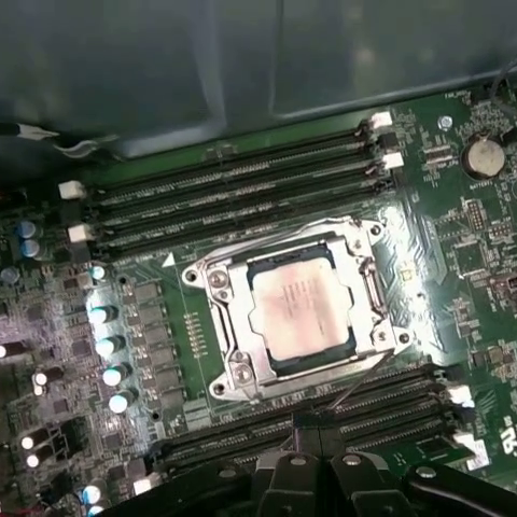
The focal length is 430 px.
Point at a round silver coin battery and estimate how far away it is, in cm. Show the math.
Location: (483, 156)
Edges: (464, 168), (503, 149)
Size in the image = sqrt((503 - 464)^2 + (168 - 149)^2) = 43 px
Actual size ≈ 2.3 cm
Distance = focal length * actual size / size in the image = 430 * 2.3 / 43 = 23.0 cm
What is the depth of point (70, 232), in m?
0.186
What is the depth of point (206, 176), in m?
0.210
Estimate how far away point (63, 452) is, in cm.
18.8
